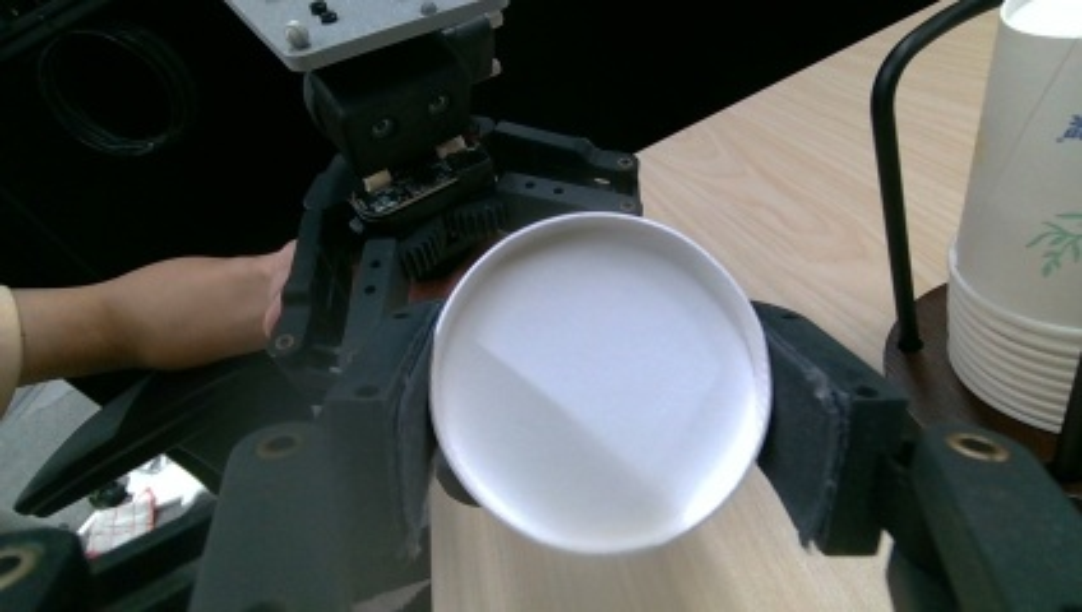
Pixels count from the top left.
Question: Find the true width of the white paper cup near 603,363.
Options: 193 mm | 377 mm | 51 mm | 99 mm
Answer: 51 mm

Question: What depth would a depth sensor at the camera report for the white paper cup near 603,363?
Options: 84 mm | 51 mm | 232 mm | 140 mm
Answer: 84 mm

